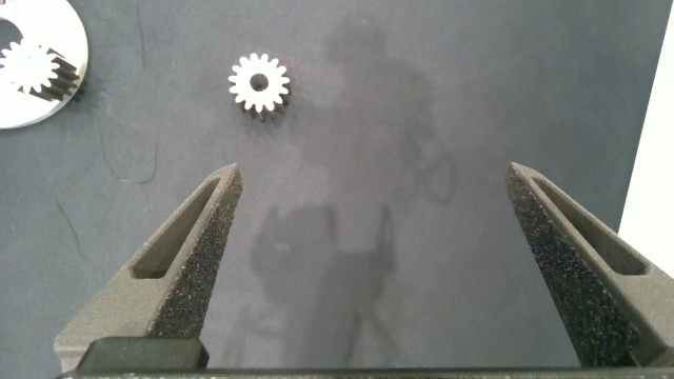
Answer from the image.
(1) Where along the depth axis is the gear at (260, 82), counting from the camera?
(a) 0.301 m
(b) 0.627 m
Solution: a
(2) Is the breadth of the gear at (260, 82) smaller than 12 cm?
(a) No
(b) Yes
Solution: b
